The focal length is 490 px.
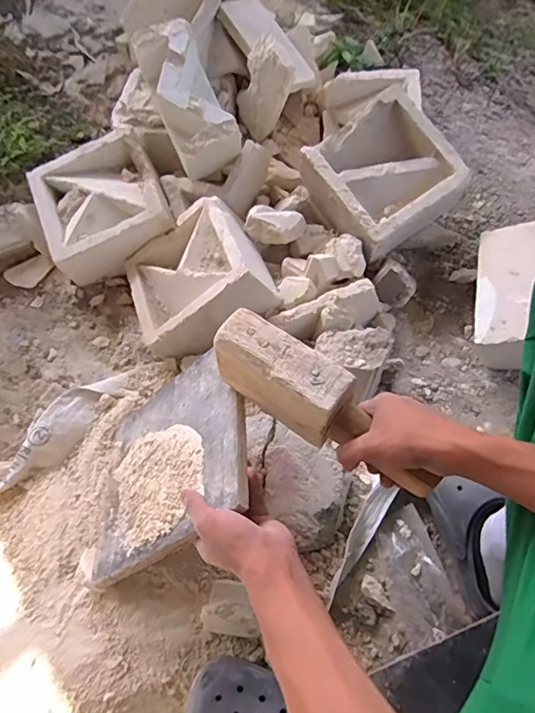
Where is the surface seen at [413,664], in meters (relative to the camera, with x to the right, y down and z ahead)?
(0.154, 0.324, 0.489)

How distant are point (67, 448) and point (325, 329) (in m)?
0.430

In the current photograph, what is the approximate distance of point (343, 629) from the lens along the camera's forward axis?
0.624m

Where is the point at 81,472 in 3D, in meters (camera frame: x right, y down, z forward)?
(-0.267, 0.168, 0.720)

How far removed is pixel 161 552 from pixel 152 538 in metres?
0.020

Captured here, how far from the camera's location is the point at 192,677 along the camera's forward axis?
1.896 feet

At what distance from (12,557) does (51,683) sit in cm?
18.1

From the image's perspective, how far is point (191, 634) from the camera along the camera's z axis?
59.0cm

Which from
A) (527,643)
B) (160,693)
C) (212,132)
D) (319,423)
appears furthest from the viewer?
(212,132)

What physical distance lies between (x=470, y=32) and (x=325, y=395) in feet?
3.554

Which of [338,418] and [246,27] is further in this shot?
[246,27]

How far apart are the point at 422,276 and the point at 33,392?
67.8 cm

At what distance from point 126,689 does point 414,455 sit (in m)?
0.450

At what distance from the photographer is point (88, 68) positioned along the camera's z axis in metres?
1.186

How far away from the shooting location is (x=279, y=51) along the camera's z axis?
0.850m

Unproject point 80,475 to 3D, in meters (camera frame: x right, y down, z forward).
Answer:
(-0.267, 0.172, 0.716)

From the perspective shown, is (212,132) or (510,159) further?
(510,159)

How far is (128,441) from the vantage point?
685 mm

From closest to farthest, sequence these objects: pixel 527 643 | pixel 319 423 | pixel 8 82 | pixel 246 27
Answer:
pixel 527 643 < pixel 319 423 < pixel 246 27 < pixel 8 82

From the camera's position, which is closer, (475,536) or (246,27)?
(475,536)

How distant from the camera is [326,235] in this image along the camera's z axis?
33.60 inches

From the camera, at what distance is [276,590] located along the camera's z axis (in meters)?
0.404

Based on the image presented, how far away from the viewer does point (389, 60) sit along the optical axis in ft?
3.489
